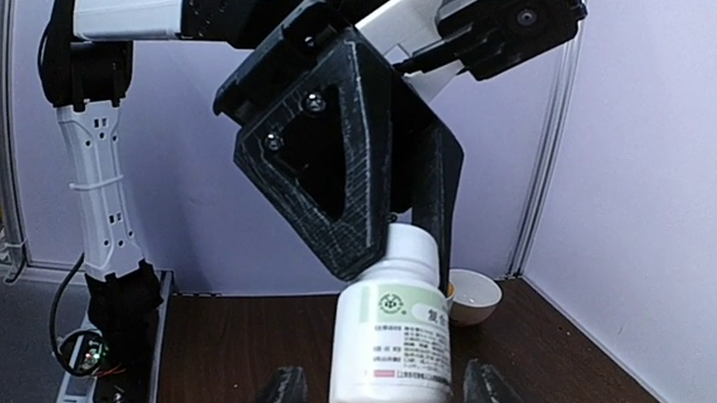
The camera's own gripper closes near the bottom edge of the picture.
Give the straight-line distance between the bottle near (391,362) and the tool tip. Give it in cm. 1 cm.
